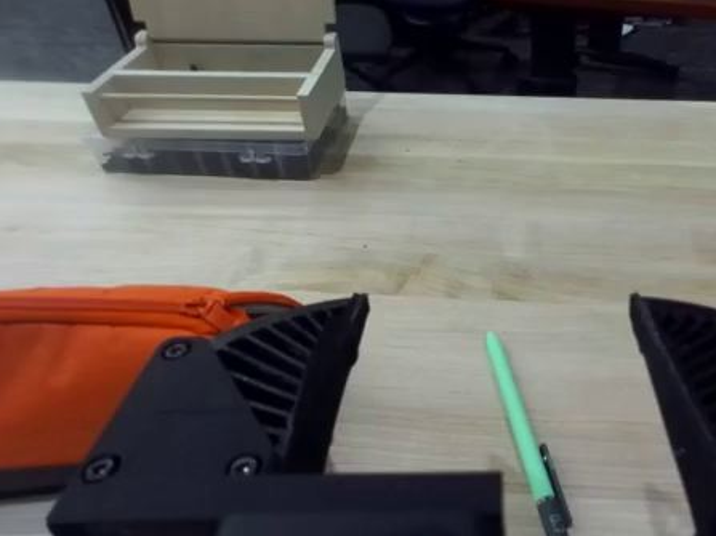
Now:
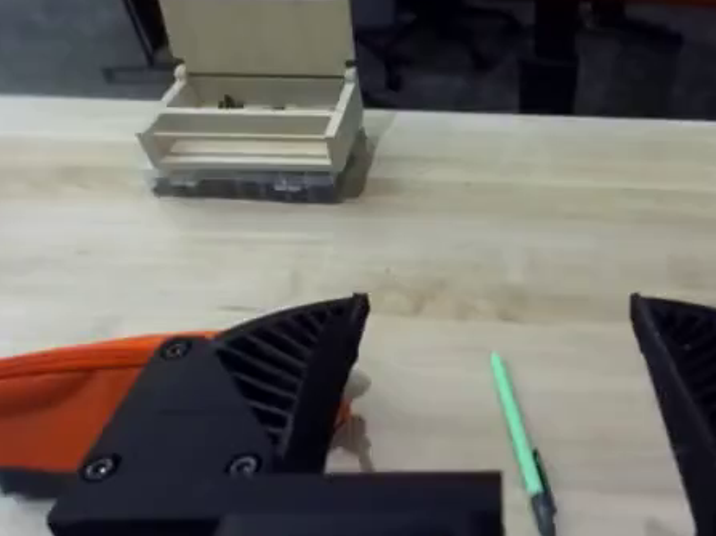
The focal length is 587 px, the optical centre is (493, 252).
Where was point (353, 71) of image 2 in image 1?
[333, 36]
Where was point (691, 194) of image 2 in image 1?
[711, 170]
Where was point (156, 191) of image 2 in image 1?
[106, 166]
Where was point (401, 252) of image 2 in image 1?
[382, 227]
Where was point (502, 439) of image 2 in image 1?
[502, 429]
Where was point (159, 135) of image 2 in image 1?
[108, 96]
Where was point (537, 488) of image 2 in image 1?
[544, 491]
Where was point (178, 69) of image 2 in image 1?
[139, 35]
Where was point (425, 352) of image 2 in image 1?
[406, 333]
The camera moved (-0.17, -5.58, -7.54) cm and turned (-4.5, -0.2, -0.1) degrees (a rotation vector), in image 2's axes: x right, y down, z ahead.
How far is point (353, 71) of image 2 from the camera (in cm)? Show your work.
Match in image 1: (333, 36)
Lens distortion: small
With the camera's turn undone = (333, 36) rotated by (4.5, 0.2, 0.1) degrees = (330, -18)
Parallax in y = -18 - 71 = -89 px
Pixels from centre = -18 - 252 = -270 px
Depth = (focal length * move down - pixels from centre * move ahead) / parallax = (587 * (-5.58) - (-270) * (-7.54)) / (-89) = (-3275.46 - 2035.8) / (-89) = -5311.26 / (-89) = 59.7 cm
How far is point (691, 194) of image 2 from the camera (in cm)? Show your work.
Match in image 1: (711, 170)
Lens distortion: small
With the camera's turn undone = (711, 170) rotated by (4.5, 0.2, 0.1) degrees = (717, 123)
Parallax in y = 123 - 194 = -71 px
Pixels from centre = 123 - 252 = -129 px
Depth = (focal length * move down - pixels from centre * move ahead) / parallax = (587 * (-5.58) - (-129) * (-7.54)) / (-71) = (-3275.46 - 972.66) / (-71) = -4248.12 / (-71) = 59.8 cm
